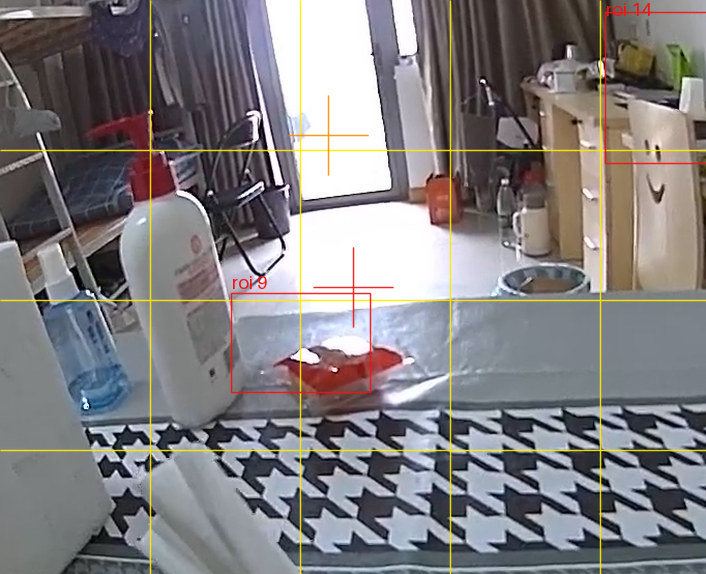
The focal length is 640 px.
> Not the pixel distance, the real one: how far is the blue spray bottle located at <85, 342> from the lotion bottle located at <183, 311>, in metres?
0.12
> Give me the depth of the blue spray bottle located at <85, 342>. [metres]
0.44
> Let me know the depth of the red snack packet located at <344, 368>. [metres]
0.39
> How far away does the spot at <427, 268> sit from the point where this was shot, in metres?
2.83
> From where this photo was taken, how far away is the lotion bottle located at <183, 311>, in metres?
0.38
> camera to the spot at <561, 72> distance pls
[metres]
2.64
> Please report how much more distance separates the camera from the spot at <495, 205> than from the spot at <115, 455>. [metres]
2.92
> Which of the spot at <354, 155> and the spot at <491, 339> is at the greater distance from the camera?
spot at <354, 155>
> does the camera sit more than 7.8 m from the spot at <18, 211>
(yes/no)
No
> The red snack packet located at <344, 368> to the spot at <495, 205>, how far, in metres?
3.05
